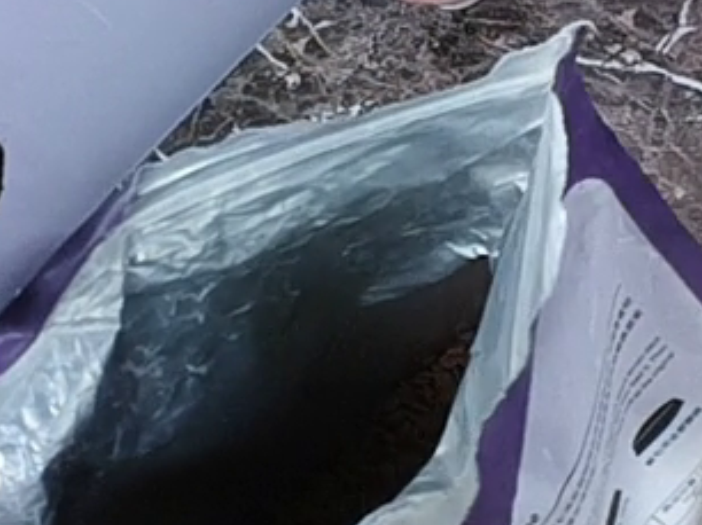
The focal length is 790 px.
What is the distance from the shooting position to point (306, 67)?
1.926 ft

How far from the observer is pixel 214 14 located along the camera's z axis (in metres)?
0.636

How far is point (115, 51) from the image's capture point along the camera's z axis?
0.592m

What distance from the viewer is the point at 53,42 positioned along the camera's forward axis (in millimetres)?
550

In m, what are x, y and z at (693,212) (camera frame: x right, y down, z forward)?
(0.195, -0.025, 0.419)

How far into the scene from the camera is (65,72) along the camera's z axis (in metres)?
0.571

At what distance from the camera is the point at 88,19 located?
560 mm

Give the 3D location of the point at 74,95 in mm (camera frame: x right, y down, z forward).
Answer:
(-218, -131, 587)

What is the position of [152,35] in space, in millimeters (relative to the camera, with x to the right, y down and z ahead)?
(-160, -184, 606)

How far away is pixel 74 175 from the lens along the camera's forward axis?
24.57 inches

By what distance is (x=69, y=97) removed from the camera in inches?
22.96

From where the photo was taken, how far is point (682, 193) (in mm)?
427
